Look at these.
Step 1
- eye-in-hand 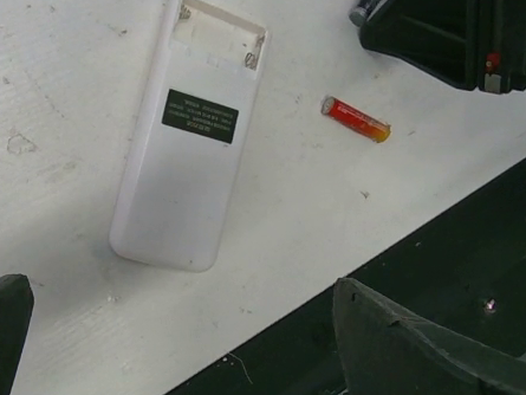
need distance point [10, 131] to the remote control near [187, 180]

3.3 inches

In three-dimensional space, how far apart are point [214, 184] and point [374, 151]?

4.5 inches

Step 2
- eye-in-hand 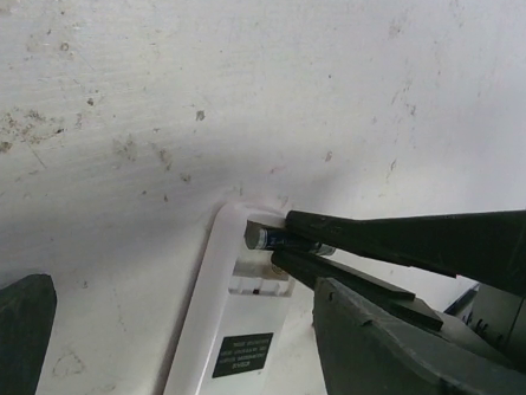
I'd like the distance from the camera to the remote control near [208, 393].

7.7 inches

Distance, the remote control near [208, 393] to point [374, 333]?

4.6 inches

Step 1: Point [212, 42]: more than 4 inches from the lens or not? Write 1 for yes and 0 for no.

1

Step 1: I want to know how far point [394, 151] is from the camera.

12.8 inches

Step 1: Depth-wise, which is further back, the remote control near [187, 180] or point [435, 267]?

point [435, 267]

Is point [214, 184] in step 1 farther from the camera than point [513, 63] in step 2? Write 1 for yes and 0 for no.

0

